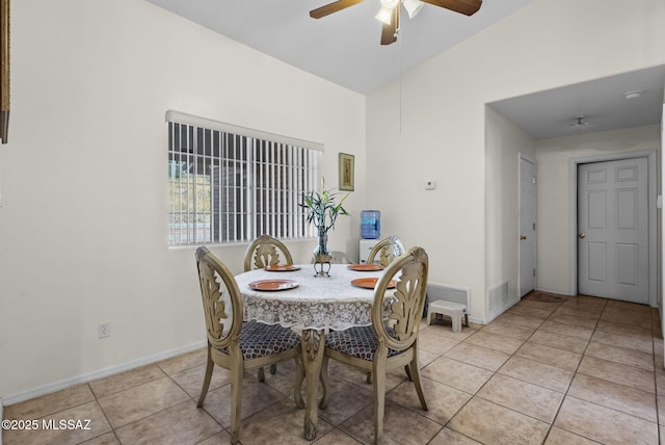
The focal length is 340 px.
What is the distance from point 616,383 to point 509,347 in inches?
30.2

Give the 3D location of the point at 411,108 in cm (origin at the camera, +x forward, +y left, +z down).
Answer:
(418, -97, -139)

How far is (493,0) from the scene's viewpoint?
318 centimetres

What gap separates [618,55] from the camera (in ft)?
9.39

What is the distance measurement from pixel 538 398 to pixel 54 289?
326 centimetres

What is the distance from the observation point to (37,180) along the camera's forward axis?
2.22 meters

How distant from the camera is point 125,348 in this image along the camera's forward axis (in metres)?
2.59

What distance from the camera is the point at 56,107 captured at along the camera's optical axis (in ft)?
7.48

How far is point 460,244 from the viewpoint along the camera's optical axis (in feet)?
12.4

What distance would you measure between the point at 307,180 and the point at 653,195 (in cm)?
424

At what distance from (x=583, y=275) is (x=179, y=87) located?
5.63 metres

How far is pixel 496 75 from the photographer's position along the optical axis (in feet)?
11.5

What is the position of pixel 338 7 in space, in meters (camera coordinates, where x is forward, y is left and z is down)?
(2.27, -0.04, -1.43)

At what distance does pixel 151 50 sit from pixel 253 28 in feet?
2.96

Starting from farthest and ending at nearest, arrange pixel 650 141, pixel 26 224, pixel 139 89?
pixel 650 141 → pixel 139 89 → pixel 26 224

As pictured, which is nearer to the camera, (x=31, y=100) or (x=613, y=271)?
(x=31, y=100)

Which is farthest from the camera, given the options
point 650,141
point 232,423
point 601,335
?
point 650,141

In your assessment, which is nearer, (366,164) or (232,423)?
(232,423)

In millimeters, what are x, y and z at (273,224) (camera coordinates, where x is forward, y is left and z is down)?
(3617, 622, 17)

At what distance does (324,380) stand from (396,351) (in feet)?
1.58

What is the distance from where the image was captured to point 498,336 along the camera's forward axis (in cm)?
331

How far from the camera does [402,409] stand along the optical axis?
6.75 ft

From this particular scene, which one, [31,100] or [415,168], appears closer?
[31,100]
